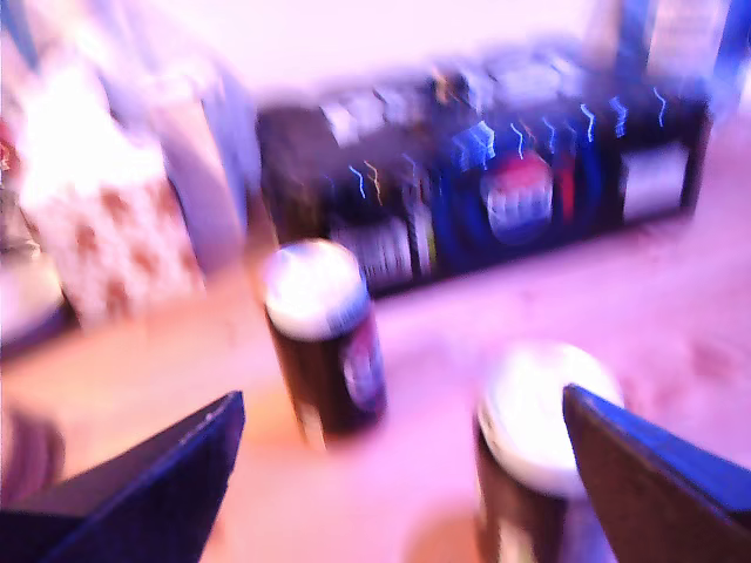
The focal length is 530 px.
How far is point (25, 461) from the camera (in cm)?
34.5
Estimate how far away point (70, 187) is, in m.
0.430
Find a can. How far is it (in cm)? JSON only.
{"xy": [317, 299], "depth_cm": 29.2}
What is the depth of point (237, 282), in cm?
52.1
